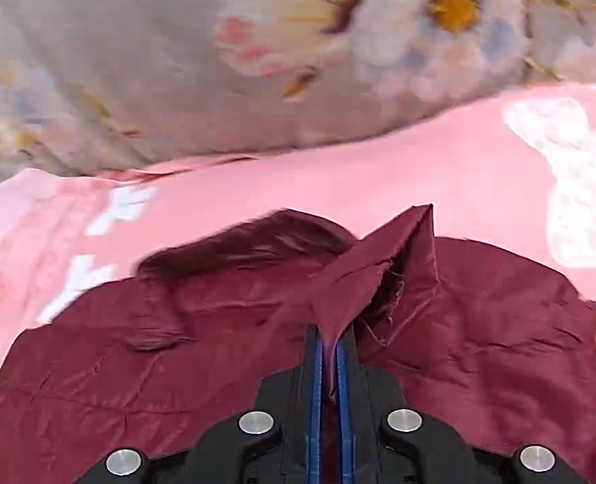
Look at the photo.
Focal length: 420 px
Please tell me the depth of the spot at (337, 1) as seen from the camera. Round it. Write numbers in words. Fifteen inches
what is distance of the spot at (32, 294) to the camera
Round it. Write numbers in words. Twenty inches
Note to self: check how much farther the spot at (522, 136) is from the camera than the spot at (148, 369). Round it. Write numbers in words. Five inches
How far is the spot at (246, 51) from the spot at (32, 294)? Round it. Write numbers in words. Seventeen inches
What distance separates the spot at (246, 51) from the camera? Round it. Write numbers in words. Seventeen inches
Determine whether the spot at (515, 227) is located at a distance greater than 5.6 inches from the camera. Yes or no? Yes
